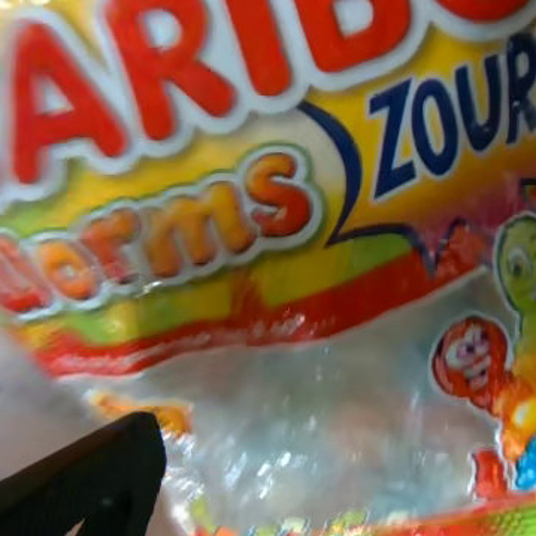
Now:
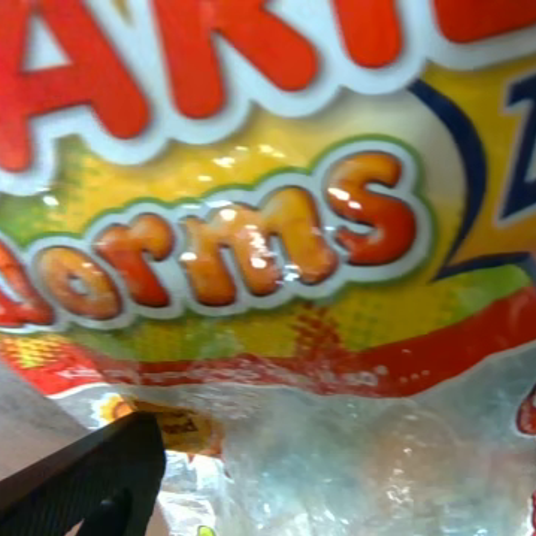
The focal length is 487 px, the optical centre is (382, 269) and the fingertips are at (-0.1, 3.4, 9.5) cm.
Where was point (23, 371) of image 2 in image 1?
[32, 353]
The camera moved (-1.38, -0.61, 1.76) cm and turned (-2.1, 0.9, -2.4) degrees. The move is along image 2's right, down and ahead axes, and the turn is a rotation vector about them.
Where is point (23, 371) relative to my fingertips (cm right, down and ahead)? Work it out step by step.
In image 1: (32, 353)
Lens distortion: small
Corrected for the turn = (32, 353) rotated by (2.1, -0.9, 2.4) degrees = (19, 321)
Parallax in y = 321 - 371 = -50 px
Pixels from centre = 321 - 269 = 52 px
Depth = (focal length * move down - pixels from centre * move ahead) / parallax = (487 * (-0.61) - 52 * 1.76) / (-50) = (-297.07 - 91.52) / (-50) = -388.59 / (-50) = 7.8 cm
Right of the camera = (x - centre x) * depth / focal length = (23 - 382) * 7.8 / 487 = -5.7 cm
Down from the camera = (y - centre y) * depth / focal length = (371 - 269) * 7.8 / 487 = 1.6 cm
From the fingertips = (right, down, depth) - fingertips = (-5.7, 1.6, 7.8) - (-0.1, 3.4, 9.5) = (-5.6, -1.8, -1.7) cm
If I closed now, would that point be between the fingertips? no
